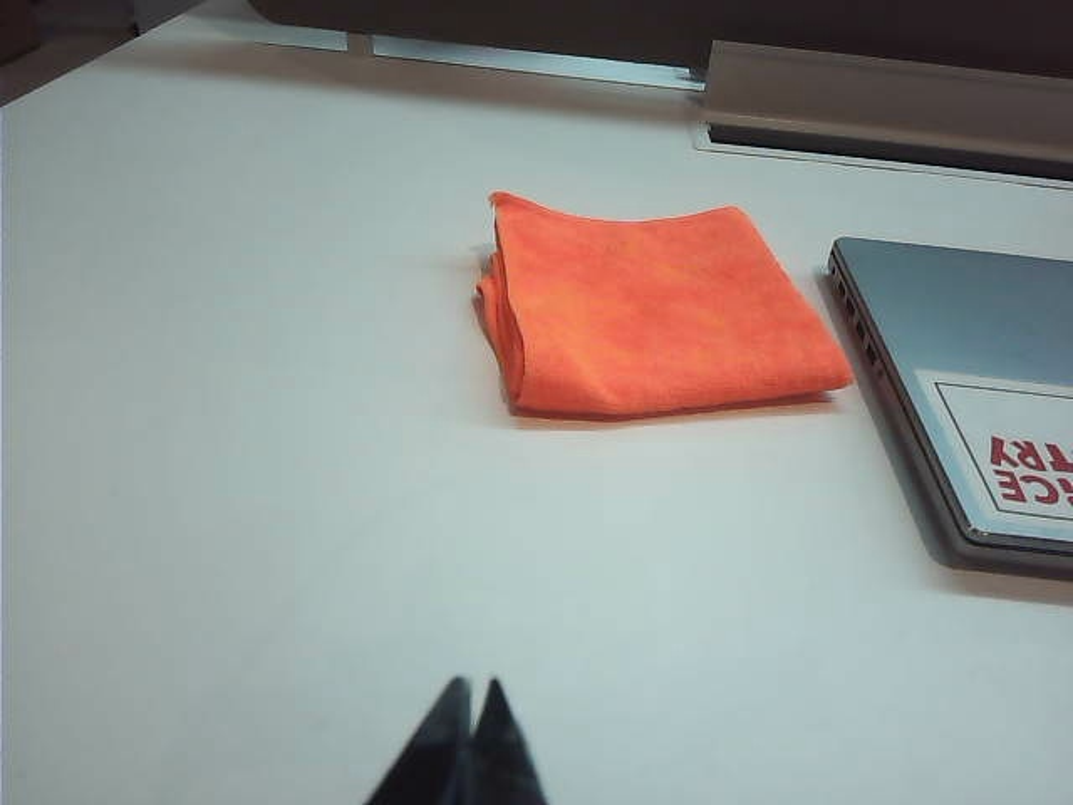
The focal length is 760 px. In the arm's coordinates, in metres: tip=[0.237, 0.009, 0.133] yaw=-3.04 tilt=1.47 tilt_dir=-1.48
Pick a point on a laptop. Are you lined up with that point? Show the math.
Laptop: pixel (963, 331)
Spot straight below the gripper: below the picture
Offset right in the picture ≈ 0.210 m
Offset up in the picture ≈ 0.269 m
Picture right, in the arm's axes = (cos(yaw), sin(yaw)) = (cos(-3.04), sin(-3.04)) = (-0.995, -0.101)
Picture up, in the arm's axes = (-sin(yaw), cos(yaw)) = (0.101, -0.995)
Move = offset right * picture right + offset up * picture up = 0.210 * (-0.995, -0.101) + 0.269 * (0.101, -0.995) = (-0.182, -0.289) m
Target = tip + move = (0.237, 0.009) + (-0.182, -0.289) = (0.055, -0.280) m
Distance to move = sqrt((-0.182)^2 + (-0.289)^2) = 0.342 m
Lined up (within 0.02 m)? 0.342 >= 0.02, so no
